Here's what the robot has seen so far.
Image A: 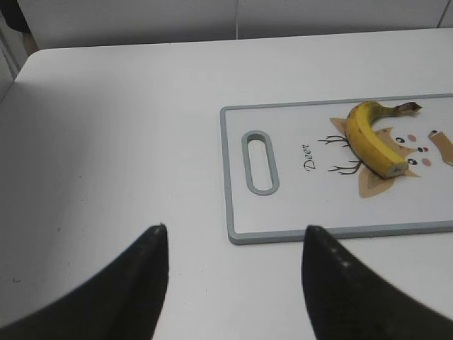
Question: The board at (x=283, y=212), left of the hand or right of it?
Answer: right

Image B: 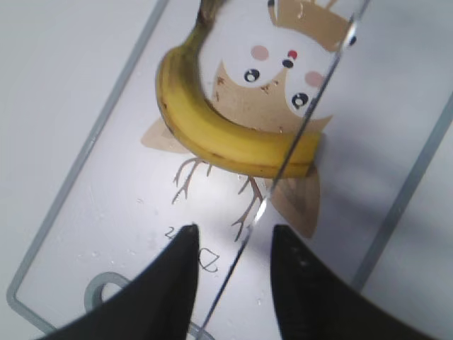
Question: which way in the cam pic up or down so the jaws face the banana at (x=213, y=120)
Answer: up

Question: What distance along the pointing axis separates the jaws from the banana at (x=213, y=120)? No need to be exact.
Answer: ~12 centimetres

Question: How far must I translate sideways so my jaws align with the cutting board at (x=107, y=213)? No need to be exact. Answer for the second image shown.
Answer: left by 9 centimetres

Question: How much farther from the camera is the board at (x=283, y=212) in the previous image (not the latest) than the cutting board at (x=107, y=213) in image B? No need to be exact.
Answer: 14 centimetres

